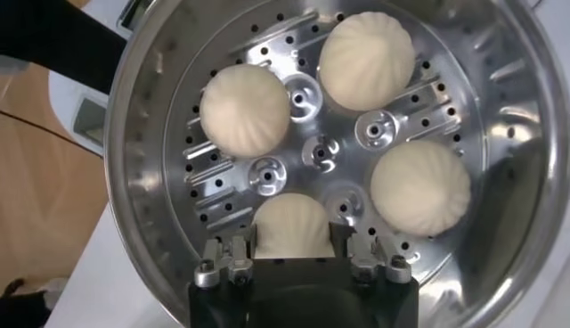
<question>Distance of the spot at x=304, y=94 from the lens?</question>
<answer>0.262 meters.</answer>
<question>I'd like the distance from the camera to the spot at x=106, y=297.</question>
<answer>0.421 meters.</answer>
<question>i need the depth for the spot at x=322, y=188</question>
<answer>0.258 meters.</answer>
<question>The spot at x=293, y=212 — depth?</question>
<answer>0.233 meters.</answer>
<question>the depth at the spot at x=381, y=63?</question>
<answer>0.214 meters.</answer>
